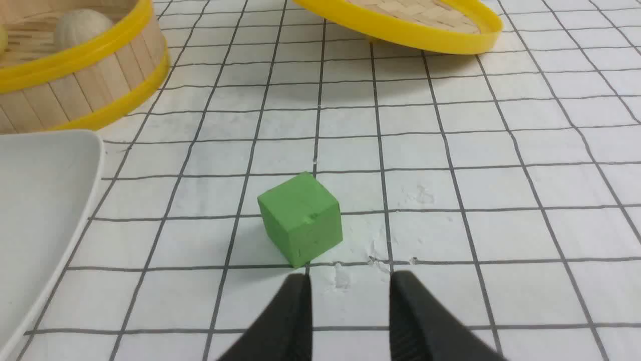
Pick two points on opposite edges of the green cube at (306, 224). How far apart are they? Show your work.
Physical size ≈ 4.8 cm
Endpoints: (280, 184), (324, 252)
Apparent size = √((324 - 280)² + (252 - 184)²) = 81 px
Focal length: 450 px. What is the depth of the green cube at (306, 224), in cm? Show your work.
Depth = focal length × physical size / apparent size = 450 × 4.8 / 81 = 26.7 cm
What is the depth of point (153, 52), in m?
0.412
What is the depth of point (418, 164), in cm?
32.6
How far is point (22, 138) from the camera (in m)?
0.334
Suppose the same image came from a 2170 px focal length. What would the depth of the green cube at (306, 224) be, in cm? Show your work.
Depth = focal length × physical size / apparent size = 2170 × 4.8 / 81 = 128.6 cm
